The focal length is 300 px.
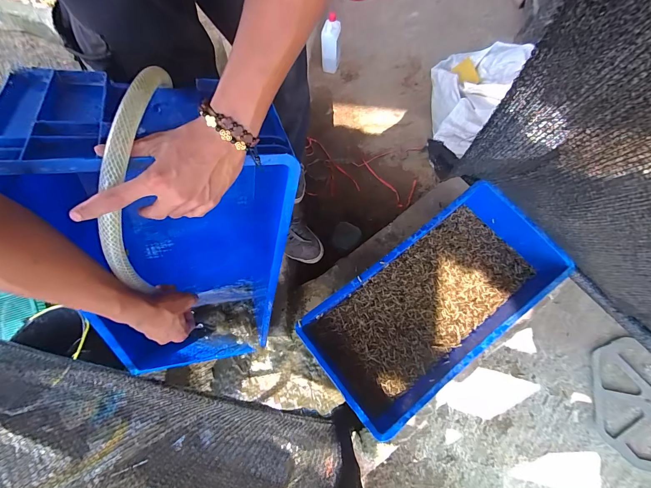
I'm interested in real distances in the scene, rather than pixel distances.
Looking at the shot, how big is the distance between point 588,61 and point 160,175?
0.384 metres

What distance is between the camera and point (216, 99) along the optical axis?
0.967ft

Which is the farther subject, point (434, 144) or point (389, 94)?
point (389, 94)

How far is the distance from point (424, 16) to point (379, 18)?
0.279 meters

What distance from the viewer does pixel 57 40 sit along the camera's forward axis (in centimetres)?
127.1

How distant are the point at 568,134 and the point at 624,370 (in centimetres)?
109.8

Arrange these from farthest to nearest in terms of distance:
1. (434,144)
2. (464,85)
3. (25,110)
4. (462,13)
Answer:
(462,13) → (464,85) → (434,144) → (25,110)

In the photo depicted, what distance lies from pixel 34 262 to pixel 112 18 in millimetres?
332

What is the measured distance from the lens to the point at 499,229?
36.47 inches

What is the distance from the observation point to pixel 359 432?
859 mm

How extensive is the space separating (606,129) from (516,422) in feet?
3.292

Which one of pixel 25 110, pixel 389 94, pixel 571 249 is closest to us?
pixel 25 110

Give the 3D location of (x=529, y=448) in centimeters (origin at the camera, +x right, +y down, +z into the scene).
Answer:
(63.9, 64.0, 95.2)

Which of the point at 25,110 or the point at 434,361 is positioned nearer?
the point at 25,110

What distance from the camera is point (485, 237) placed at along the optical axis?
0.955 meters

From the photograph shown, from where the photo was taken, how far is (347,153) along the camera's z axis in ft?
4.461

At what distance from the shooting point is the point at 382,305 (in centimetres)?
88.8

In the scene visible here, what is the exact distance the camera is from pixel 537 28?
4.482ft

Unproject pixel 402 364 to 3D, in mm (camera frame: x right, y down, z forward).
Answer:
(212, 329, 832)

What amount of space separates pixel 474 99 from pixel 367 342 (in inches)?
35.06

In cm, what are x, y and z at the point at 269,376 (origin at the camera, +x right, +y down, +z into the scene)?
(-19.4, 45.7, 105.0)

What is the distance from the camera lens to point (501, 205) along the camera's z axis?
86.7 cm
